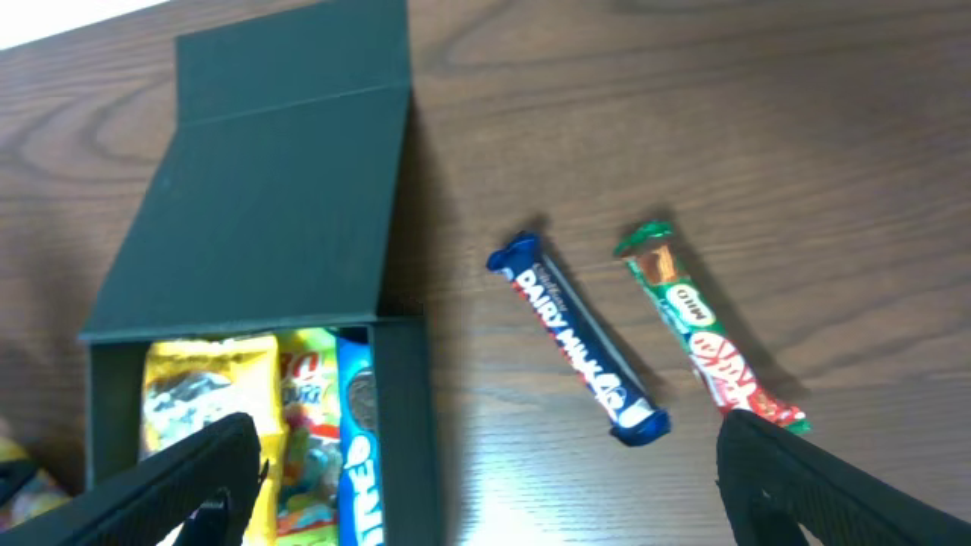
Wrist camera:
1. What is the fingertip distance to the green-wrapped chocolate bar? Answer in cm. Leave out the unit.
21.8
